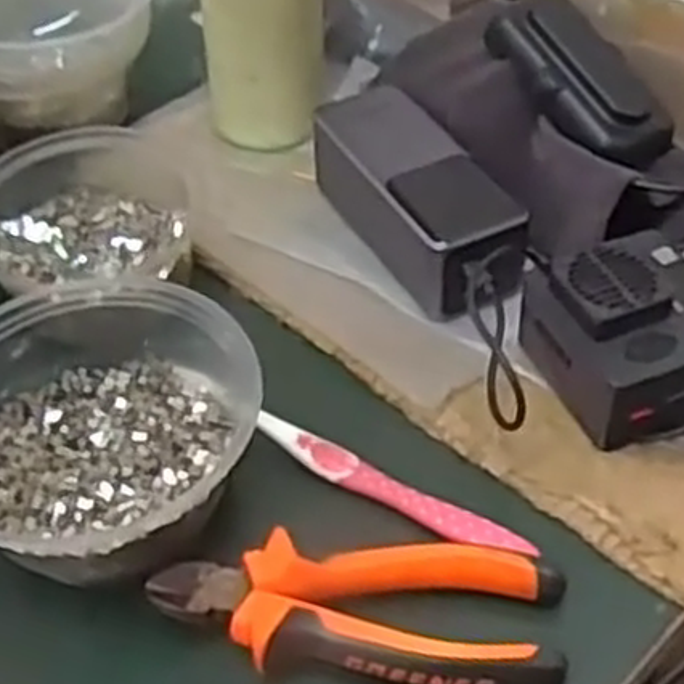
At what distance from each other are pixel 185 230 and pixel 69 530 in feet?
0.561

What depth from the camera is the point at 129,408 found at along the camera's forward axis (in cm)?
51.4

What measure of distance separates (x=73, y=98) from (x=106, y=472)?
9.19 inches

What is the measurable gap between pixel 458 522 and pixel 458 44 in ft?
0.882

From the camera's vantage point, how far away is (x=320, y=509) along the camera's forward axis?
1.604 feet

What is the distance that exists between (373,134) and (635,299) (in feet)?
0.580

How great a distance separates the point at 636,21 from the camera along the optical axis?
0.604 meters

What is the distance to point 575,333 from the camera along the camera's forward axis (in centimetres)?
49.9

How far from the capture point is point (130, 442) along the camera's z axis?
499mm

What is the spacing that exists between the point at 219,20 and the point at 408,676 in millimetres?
353

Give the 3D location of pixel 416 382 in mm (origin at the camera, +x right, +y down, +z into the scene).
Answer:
(34, 18, 532)

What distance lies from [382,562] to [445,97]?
0.262 metres

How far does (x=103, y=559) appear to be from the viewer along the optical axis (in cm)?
45.1

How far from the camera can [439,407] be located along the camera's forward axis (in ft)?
1.715

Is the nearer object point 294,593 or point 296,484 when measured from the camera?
point 294,593

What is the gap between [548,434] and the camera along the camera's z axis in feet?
1.666

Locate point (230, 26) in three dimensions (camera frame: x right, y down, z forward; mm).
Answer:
(-59, -166, 606)

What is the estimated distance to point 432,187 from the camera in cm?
55.7

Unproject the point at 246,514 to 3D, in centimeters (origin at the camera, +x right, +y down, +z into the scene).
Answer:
(-4.0, 7.1, 48.9)
